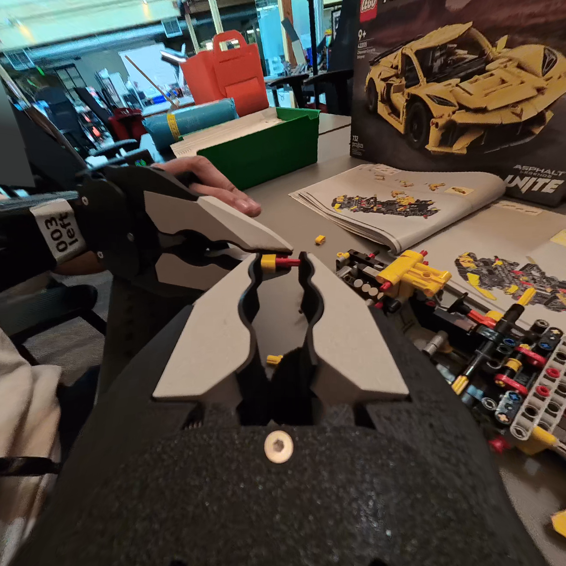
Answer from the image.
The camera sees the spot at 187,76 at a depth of 1.29 m.
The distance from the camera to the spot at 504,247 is 0.26 m.
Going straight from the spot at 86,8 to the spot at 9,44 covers 1.40 m.
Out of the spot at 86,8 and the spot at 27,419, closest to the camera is the spot at 27,419.
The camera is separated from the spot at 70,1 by 4.02 m.
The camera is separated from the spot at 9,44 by 3.99 m.
